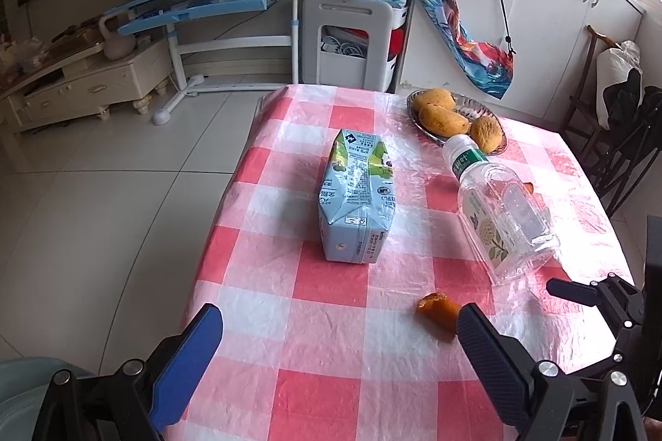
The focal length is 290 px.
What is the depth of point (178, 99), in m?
1.13
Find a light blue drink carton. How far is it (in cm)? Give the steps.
Pixel: (357, 195)
Endpoints: (319, 192), (395, 201)
Size in the image = √((395 − 319)² + (201 − 192)²) = 77 px
Physical size ≈ 6.0 cm
Depth = focal length × physical size / size in the image = 290 × 6.0 / 77 = 22.6 cm
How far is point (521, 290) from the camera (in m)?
0.23
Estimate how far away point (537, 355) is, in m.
0.19
